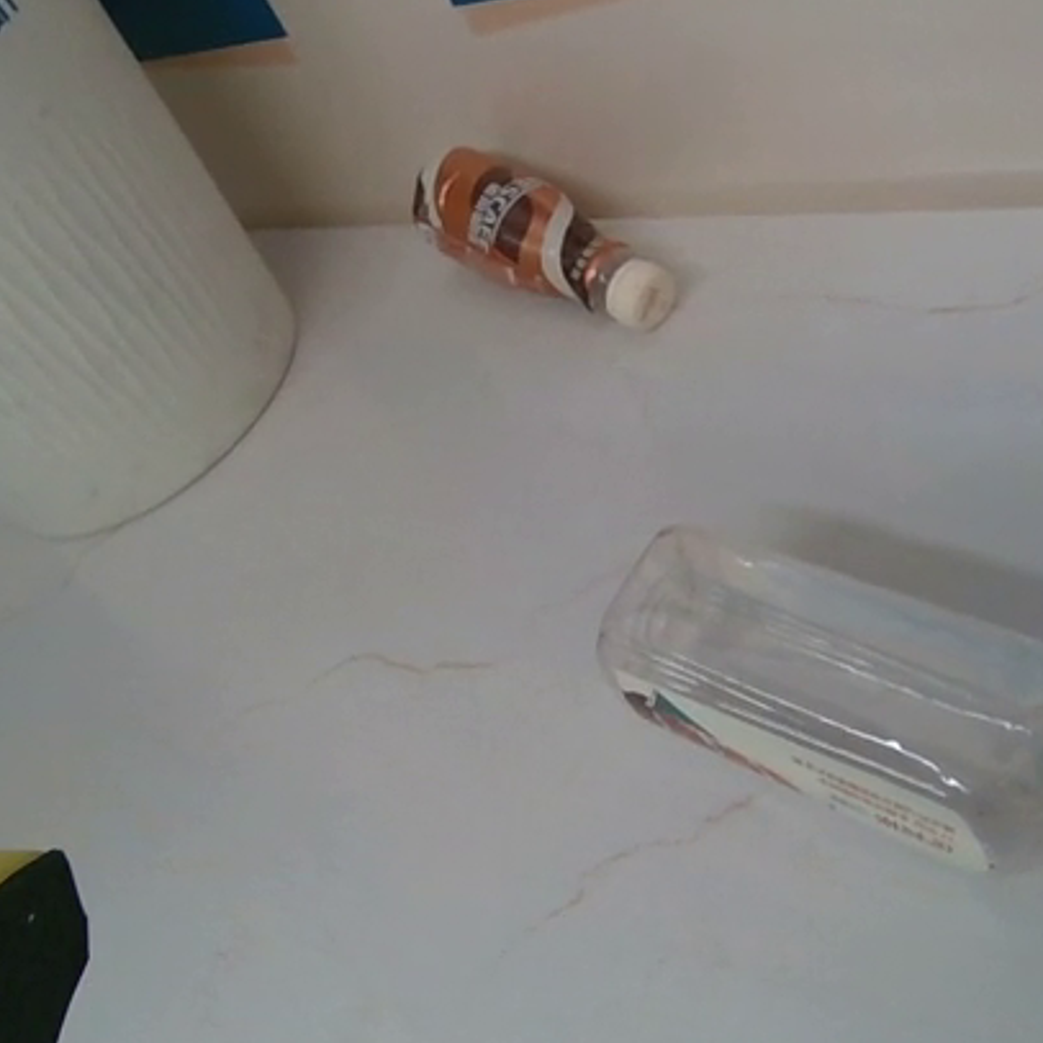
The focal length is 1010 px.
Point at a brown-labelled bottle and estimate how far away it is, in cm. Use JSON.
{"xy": [525, 235], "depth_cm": 50.8}
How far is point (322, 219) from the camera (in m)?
0.702
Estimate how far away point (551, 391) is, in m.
0.501
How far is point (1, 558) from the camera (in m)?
0.600
